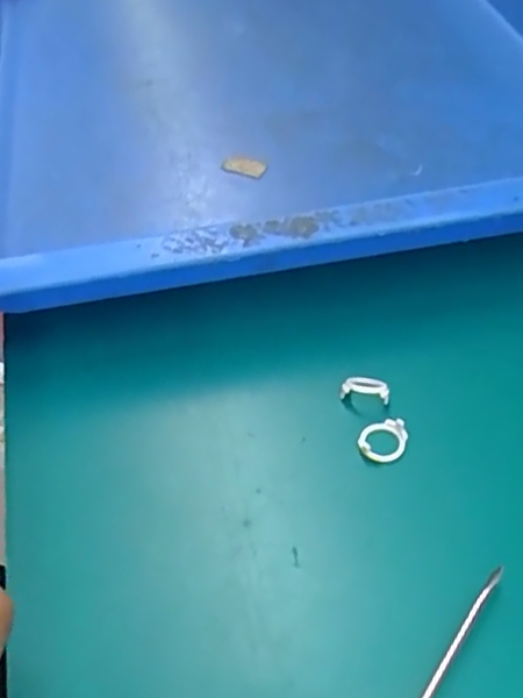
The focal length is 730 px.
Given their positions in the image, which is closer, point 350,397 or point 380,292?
point 350,397

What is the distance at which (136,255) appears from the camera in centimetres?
25.3

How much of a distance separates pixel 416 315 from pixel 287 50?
0.346m

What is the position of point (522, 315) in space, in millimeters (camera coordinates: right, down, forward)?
(106, -13, 303)

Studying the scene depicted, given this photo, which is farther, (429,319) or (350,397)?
(429,319)

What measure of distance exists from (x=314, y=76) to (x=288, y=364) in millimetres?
331

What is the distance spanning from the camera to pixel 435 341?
306 millimetres

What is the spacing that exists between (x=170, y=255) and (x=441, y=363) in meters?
0.128

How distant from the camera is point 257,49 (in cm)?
59.1

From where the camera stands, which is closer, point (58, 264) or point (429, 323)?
point (58, 264)

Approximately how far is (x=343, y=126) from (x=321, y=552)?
359 millimetres

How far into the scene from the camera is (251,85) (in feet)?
2.027

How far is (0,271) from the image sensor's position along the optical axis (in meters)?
0.247

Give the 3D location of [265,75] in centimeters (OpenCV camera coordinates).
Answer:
(0.3, -22.3, 59.9)

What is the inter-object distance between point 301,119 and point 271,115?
3.5 centimetres

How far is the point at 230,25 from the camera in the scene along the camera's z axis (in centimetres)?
59.1

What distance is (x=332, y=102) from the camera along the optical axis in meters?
0.553

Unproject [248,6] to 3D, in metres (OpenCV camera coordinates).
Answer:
(-0.011, -0.268, 0.576)

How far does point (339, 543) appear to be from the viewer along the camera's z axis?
1.067ft

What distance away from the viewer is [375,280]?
0.296 meters

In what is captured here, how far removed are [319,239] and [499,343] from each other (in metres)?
0.102
